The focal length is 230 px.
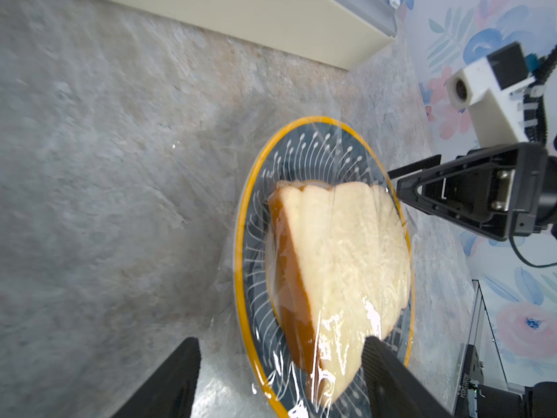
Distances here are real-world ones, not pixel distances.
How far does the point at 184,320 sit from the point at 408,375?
4.00 inches

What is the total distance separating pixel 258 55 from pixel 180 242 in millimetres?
151

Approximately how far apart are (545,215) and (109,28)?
333 millimetres

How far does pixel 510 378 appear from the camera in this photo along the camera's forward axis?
1.965ft

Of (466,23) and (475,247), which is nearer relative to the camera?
(466,23)

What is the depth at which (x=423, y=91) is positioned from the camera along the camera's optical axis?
56.4 cm

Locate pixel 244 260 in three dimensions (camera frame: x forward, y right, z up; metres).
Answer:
(0.113, -0.016, -0.023)

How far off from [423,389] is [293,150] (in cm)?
13.0

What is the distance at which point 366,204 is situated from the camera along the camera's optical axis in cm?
18.5

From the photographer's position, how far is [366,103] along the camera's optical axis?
0.32 m

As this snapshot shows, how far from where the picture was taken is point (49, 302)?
0.09m

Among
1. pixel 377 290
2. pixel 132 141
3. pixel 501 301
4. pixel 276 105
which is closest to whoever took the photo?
pixel 132 141

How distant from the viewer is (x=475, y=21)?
477 millimetres

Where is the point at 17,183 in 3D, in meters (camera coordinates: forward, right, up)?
(0.091, -0.099, 0.009)

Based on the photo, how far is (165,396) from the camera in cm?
6.7

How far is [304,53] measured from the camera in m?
0.22

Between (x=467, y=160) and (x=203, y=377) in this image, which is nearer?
(x=203, y=377)

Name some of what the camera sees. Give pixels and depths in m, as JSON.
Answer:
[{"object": "black mount", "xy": [464, 387], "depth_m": 0.369}]
